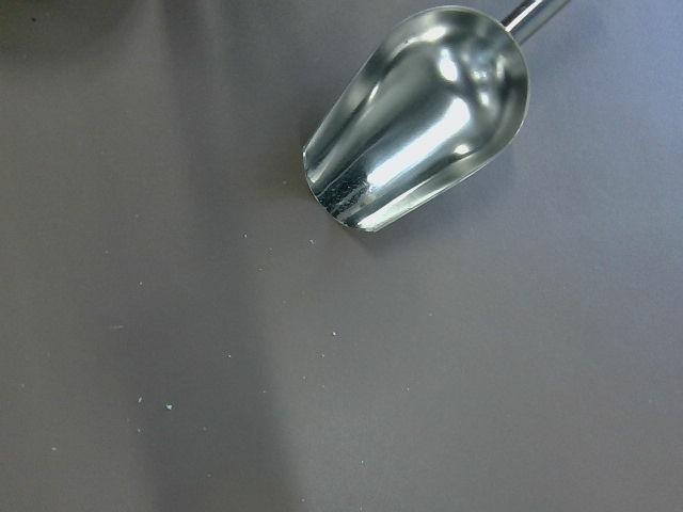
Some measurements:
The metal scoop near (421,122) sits 12.0 inches from the camera.
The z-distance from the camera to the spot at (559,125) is 13.1 inches.
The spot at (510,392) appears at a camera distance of 13.0 inches.
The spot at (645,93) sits 13.2 inches from the camera.
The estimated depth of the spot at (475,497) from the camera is 12.9 inches.
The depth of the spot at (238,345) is 12.8 inches.
